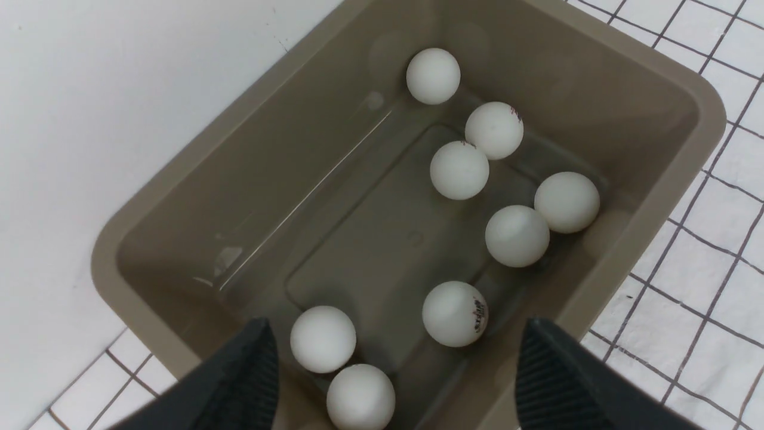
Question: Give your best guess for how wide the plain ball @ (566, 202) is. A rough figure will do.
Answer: Around 0.04m.

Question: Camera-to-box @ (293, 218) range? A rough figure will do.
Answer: Around 0.40m.

